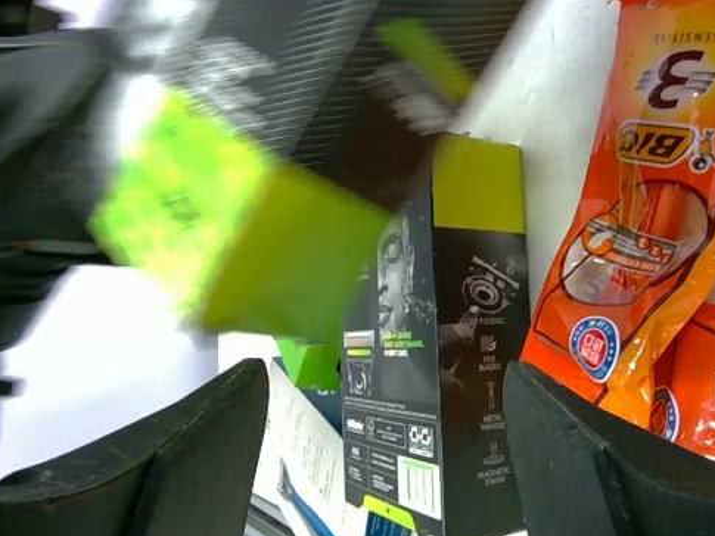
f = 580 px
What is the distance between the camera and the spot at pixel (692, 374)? 176 mm
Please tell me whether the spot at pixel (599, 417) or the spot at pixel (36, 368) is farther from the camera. the spot at pixel (36, 368)
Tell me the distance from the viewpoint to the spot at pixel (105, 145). 177 mm
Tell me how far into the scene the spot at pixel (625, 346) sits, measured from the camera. 191 mm
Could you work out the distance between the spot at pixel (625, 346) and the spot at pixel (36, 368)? 708 mm
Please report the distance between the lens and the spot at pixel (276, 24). 132 mm
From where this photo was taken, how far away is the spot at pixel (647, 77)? 202 mm
